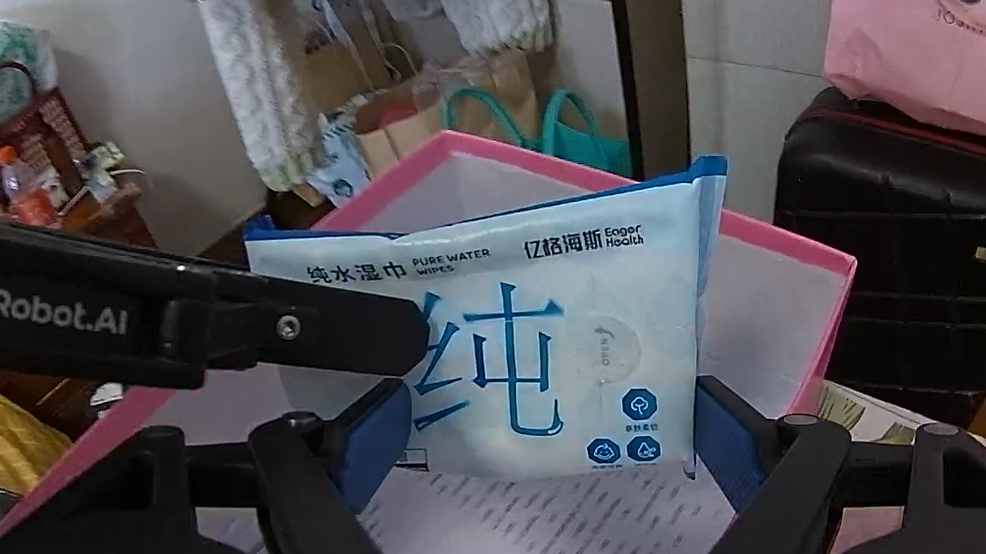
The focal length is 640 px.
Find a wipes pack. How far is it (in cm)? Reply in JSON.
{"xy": [565, 313], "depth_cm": 14.1}
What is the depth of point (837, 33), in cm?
62.8
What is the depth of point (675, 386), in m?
0.138
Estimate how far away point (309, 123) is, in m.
0.920
